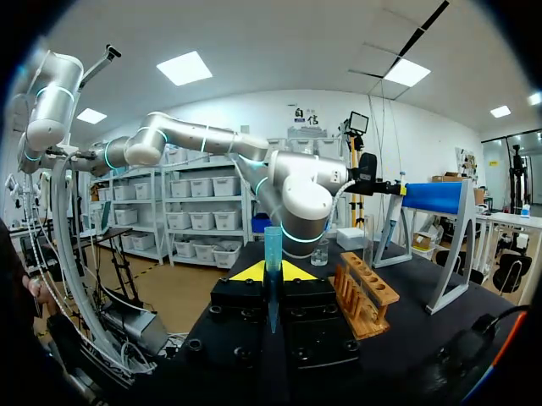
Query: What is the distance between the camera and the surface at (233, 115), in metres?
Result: 2.54 m
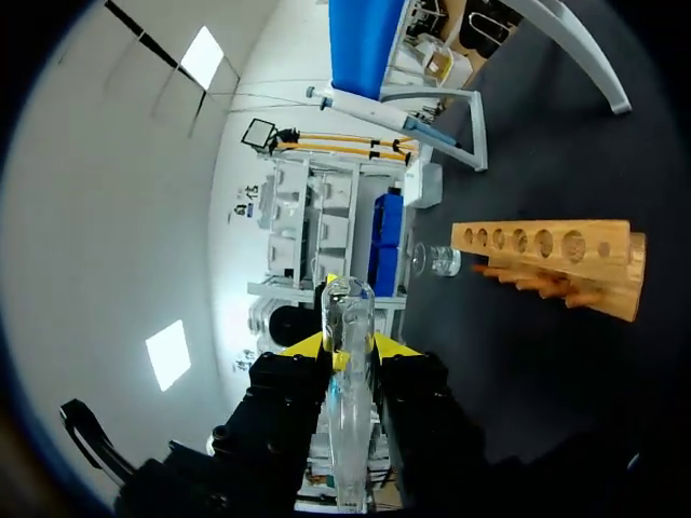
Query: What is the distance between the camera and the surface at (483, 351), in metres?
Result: 0.29 m
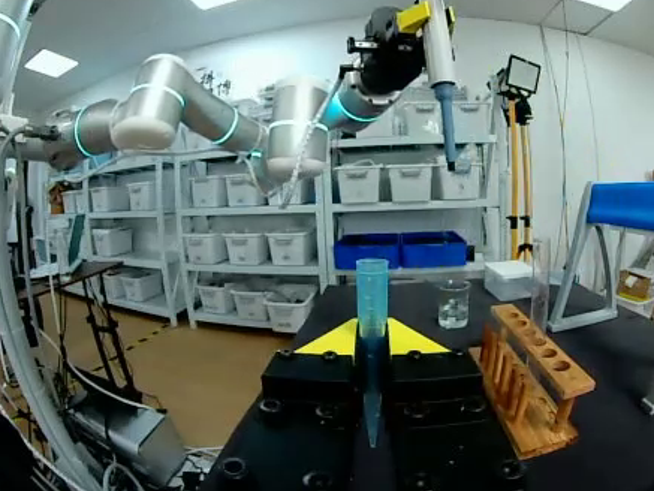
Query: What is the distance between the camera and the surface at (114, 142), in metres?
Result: 0.49 m
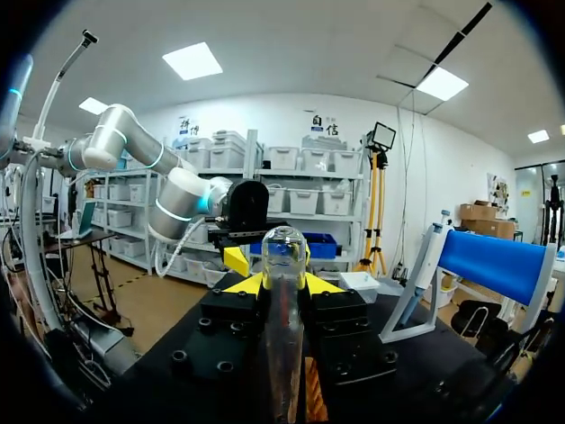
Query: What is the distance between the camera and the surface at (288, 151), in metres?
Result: 1.80 m
